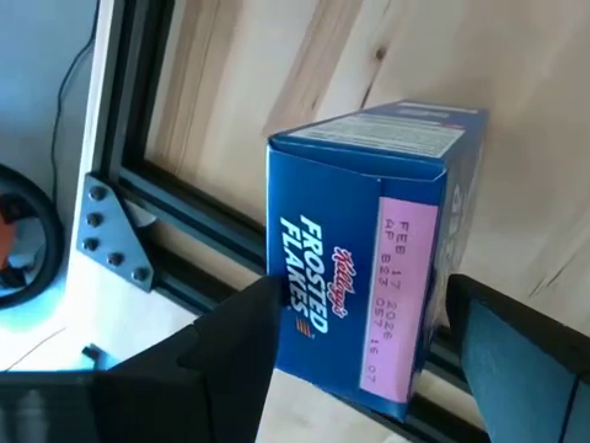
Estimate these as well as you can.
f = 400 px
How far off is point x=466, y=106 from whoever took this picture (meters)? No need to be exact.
0.18 meters.

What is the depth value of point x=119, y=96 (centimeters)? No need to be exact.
23 centimeters.

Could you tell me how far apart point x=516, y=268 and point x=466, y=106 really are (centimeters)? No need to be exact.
9 centimeters.

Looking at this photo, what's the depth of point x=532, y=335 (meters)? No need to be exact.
0.07 meters.

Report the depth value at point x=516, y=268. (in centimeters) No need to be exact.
20 centimeters.

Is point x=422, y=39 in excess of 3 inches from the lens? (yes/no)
Yes.

